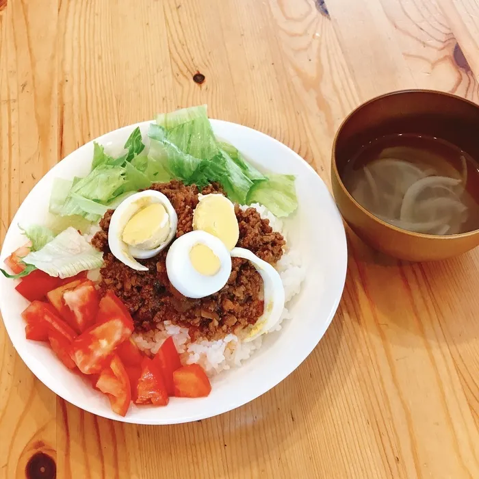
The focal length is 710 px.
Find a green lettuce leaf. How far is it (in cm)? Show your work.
Location: (66, 255)
Edges: (23, 259), (100, 252)
Size in the image = √((100 − 23)² + (259 − 252)²) = 77 px
True size ≈ 5.3 cm
Depth = focal length × true size ÷ size in the image = 710 × 5.3 ÷ 77 = 48.9 cm
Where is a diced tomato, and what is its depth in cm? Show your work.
Location: (115, 386)
Edges: (113, 356), (122, 415)
Size in the image = √((122 − 113)² + (415 − 356)²) = 60 px
True size ≈ 3.7 cm
Depth = focal length × true size ÷ size in the image = 710 × 3.7 ÷ 60 = 43.8 cm
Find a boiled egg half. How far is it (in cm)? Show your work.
Location: (268, 293)
Edges: (251, 251), (271, 329)
Size in the image = √((271 − 251)² + (329 − 251)²) = 81 px
True size ≈ 5.3 cm
Depth = focal length × true size ÷ size in the image = 710 × 5.3 ÷ 81 = 46.5 cm
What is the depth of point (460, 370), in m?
0.46
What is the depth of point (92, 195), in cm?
50.6
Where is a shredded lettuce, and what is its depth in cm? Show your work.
Location: (168, 163)
Edges: (53, 183), (291, 177)
Size in the image = √((291 − 53)² + (183 − 177)²) = 238 px
True size ≈ 17.3 cm
Depth = focal length × true size ÷ size in the image = 710 × 17.3 ÷ 238 = 51.6 cm
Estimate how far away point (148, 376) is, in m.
0.44
